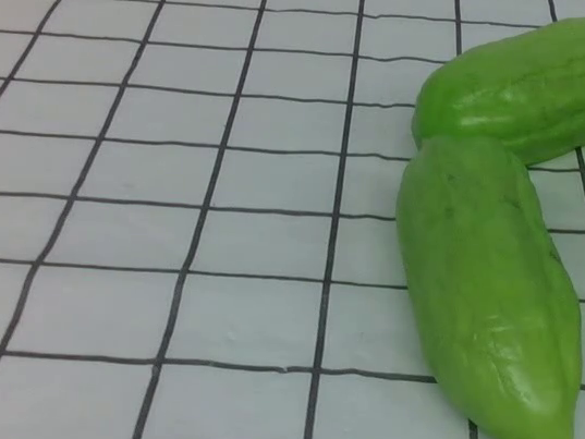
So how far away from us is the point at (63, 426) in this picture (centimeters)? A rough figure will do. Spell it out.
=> Twenty-eight centimetres
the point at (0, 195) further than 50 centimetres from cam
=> No
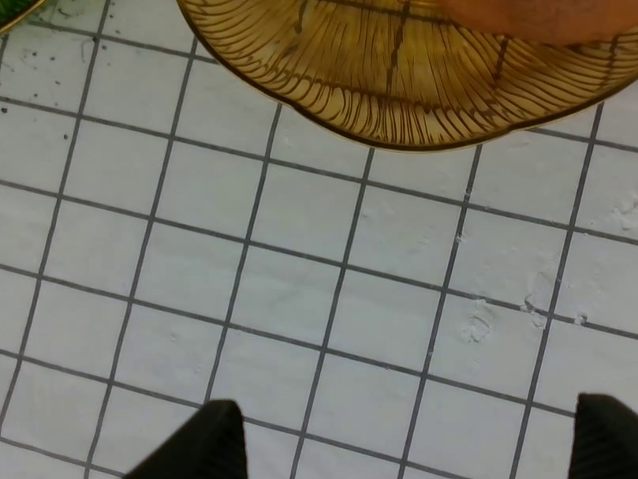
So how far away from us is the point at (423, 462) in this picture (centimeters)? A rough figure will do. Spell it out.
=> Thirty-two centimetres
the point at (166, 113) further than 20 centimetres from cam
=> Yes
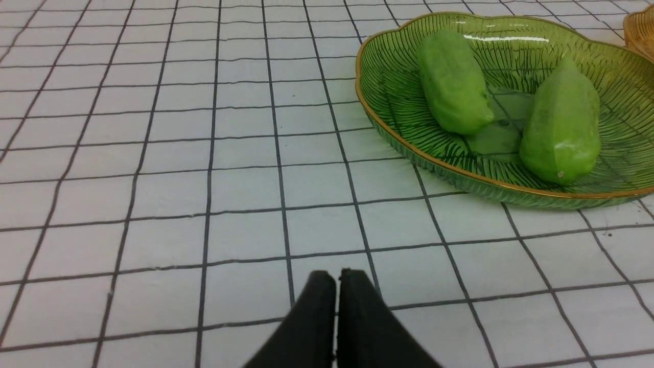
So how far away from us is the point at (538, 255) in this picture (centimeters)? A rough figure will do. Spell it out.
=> Twenty-nine centimetres
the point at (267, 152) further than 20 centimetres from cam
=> Yes
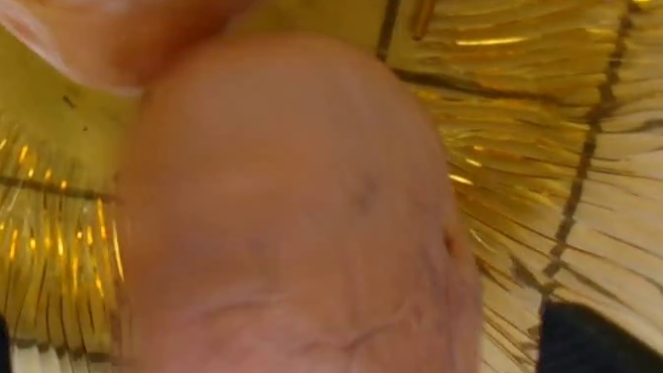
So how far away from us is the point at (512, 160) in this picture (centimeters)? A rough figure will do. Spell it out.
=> Twenty centimetres
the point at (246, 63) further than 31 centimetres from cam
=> No
